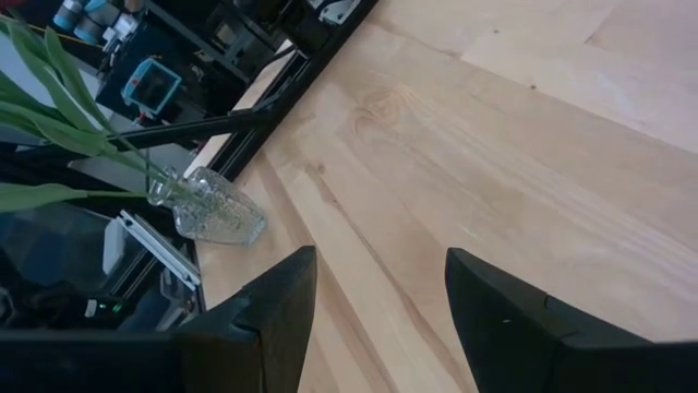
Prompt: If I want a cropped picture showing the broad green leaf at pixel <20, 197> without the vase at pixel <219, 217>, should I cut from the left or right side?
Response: right

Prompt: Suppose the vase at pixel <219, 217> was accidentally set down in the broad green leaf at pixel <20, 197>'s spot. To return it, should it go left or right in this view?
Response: right

